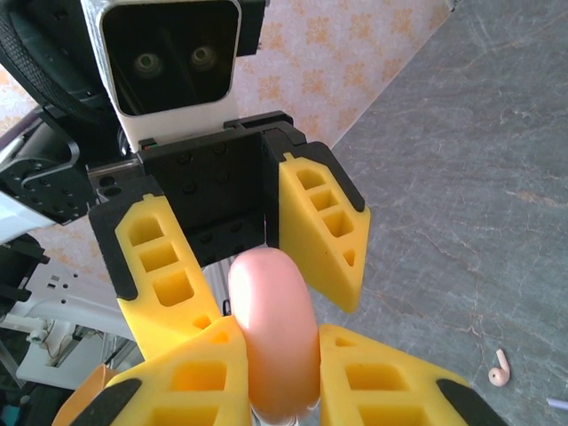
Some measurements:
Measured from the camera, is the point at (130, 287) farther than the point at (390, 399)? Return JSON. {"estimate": true}
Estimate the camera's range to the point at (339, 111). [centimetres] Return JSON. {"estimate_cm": 77.3}
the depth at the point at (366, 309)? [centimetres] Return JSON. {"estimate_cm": 46.7}
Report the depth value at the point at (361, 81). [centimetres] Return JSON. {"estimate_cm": 75.4}
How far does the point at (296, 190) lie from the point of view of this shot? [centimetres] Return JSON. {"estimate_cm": 13.6}
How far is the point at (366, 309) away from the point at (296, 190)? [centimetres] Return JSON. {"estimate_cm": 37.4}
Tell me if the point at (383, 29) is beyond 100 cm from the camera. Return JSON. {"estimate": false}
